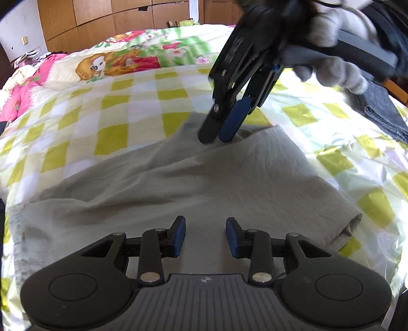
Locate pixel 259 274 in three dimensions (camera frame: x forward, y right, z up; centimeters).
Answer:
(6.1, 2.0, -3.6)

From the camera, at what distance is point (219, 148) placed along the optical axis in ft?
0.761

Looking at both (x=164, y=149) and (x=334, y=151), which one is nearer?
(x=164, y=149)

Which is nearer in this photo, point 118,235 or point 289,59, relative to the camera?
point 118,235

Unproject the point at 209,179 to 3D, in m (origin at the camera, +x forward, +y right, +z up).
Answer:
(0.202, 0.005, -0.004)

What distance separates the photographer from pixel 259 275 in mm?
61

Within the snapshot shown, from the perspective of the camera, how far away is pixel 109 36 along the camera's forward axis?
4.746ft

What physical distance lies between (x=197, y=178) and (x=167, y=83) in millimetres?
280

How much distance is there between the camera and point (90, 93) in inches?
13.92

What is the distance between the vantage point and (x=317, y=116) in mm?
305

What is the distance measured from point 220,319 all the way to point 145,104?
12.85 inches

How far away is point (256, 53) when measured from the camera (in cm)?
12.7

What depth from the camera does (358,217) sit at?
171mm

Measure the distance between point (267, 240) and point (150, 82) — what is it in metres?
0.422

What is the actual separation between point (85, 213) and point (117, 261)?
0.441ft

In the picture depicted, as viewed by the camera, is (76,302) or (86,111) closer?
(76,302)

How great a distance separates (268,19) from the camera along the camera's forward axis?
106mm
